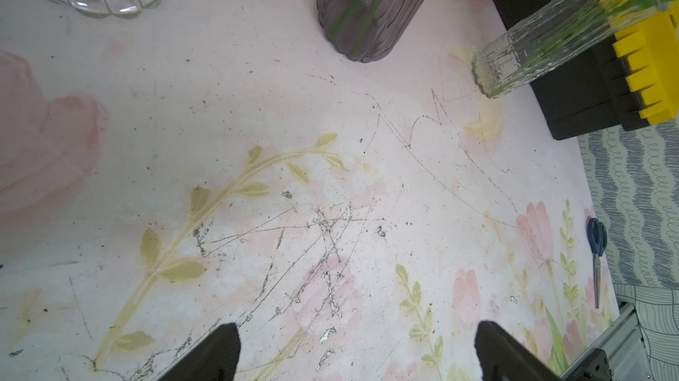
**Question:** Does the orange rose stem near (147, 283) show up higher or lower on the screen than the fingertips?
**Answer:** In the photo, the orange rose stem near (147, 283) appears higher than the fingertips.

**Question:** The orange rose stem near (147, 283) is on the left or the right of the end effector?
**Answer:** I'm going with left.

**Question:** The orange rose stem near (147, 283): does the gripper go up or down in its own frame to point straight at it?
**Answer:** It's down in the gripper's frame.

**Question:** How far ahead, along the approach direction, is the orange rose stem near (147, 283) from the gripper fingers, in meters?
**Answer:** About 0.074 m along the axis.

